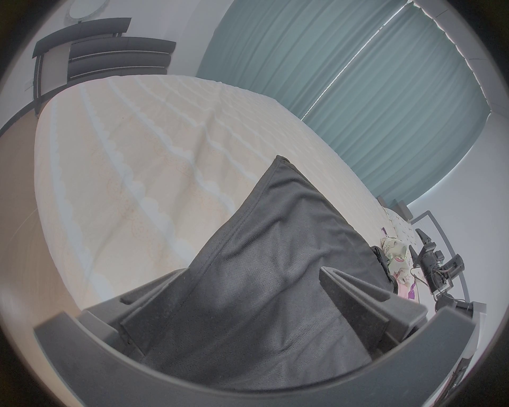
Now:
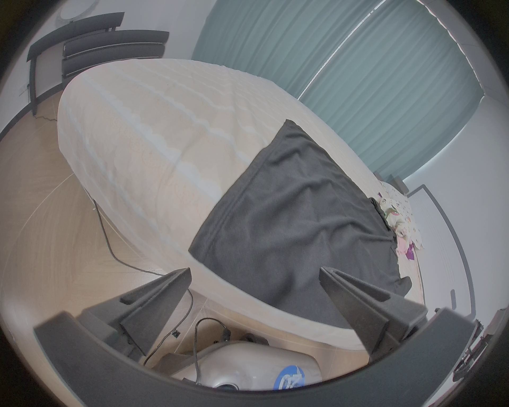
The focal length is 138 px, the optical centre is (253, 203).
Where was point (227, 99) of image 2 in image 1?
[196, 133]
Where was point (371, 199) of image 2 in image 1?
[374, 247]
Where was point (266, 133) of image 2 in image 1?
[239, 186]
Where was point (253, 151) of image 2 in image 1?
[203, 235]
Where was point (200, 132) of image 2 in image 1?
[126, 211]
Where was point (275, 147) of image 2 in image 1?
[242, 219]
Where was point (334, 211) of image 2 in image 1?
[317, 310]
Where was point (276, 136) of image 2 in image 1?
[253, 191]
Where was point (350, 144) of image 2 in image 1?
[354, 168]
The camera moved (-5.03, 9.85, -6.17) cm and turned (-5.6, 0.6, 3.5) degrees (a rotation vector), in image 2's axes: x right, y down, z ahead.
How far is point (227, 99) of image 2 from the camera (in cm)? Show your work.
Same point in image 1: (196, 133)
Lens distortion: too large to triangulate
Depth: about 26.0 cm
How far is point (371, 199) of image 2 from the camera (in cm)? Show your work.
Same point in image 1: (374, 247)
Lens distortion: too large to triangulate
Depth: about 40.7 cm
